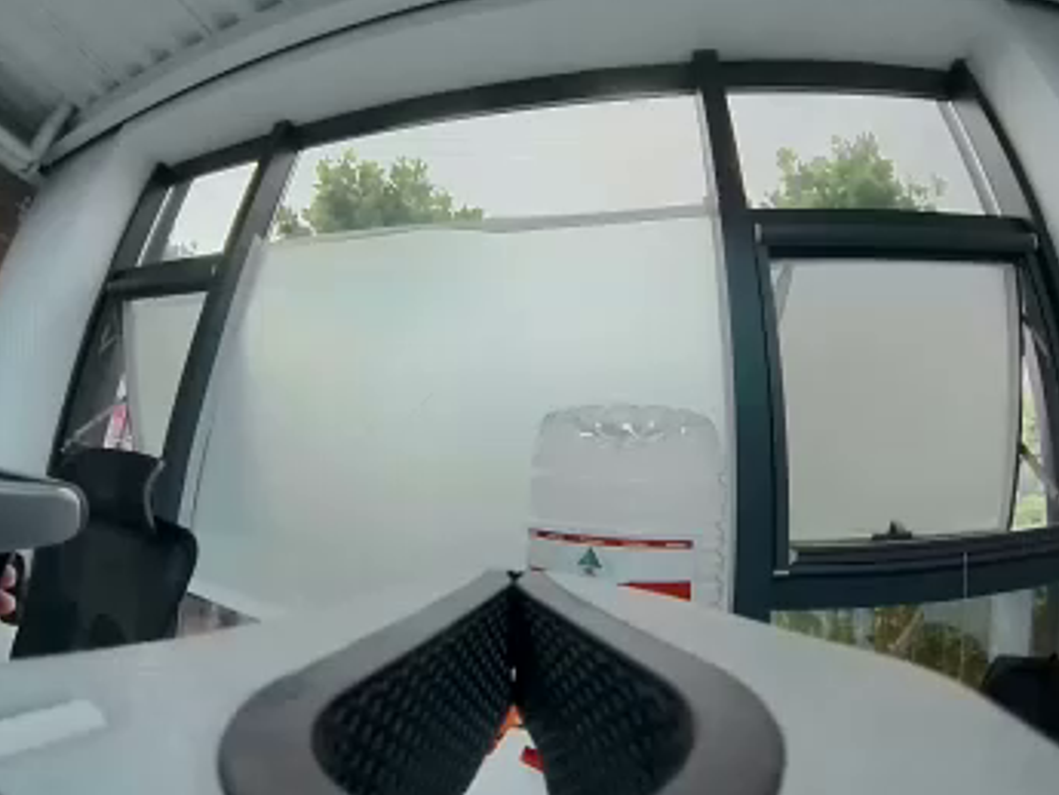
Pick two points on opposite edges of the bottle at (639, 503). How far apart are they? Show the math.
Actual span ≈ 22.5 cm
Endpoints: (529, 503), (722, 503)
Span in the image = 722 - 529 = 193 px
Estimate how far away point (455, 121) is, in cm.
155.5
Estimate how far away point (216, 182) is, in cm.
181.1
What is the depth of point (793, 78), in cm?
124.4
